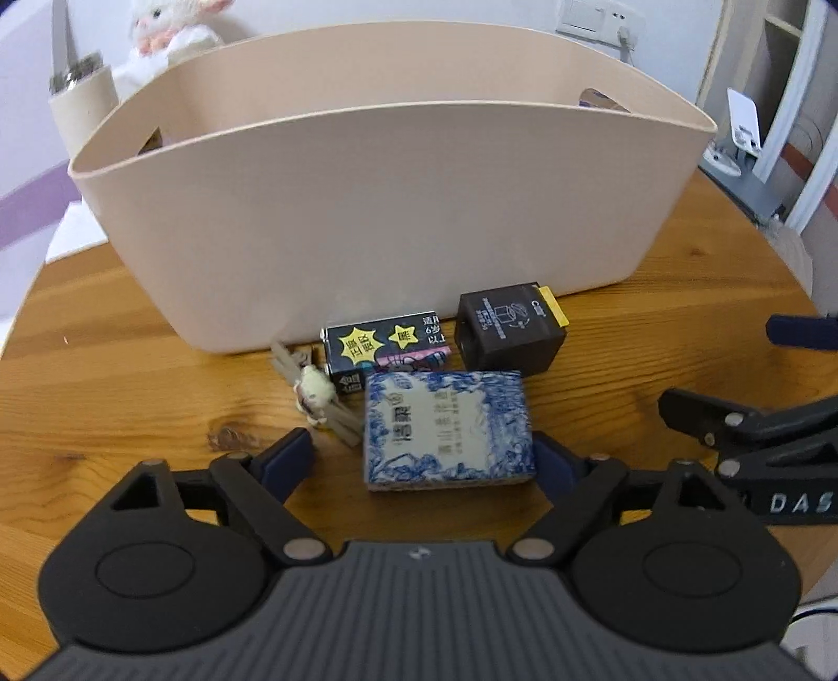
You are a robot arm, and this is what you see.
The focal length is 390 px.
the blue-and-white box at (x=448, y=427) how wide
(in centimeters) 6.2 cm
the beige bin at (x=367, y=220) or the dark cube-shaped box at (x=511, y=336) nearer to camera The beige bin
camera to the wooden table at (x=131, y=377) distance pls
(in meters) 0.174 m
